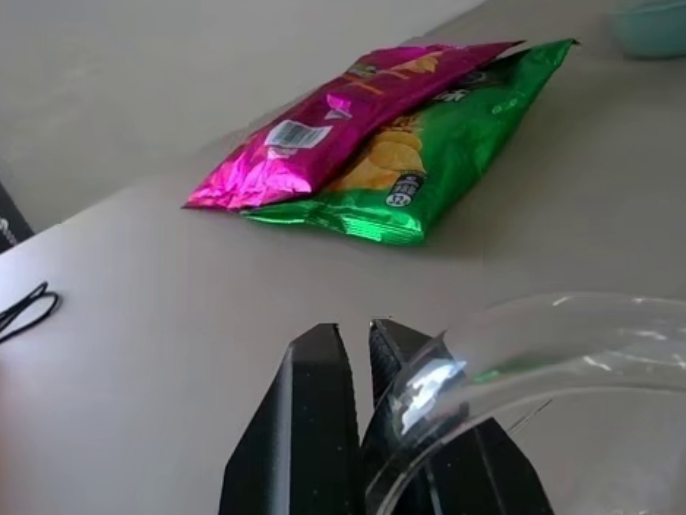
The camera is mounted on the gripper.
[request] Of the two, the spot at (44, 463) and the spot at (243, 212), which is closest to the camera?
[reply] spot at (44, 463)
[request] Of the two, the spot at (376, 155) and the spot at (490, 290), which is closest to the camera?
[reply] spot at (490, 290)
[request] Of the two, the spot at (164, 234) and the spot at (117, 370), which is closest to the camera?
[reply] spot at (117, 370)
[request] I need to know: is the spot at (309, 288) over 20 in from the camera?
[reply] No
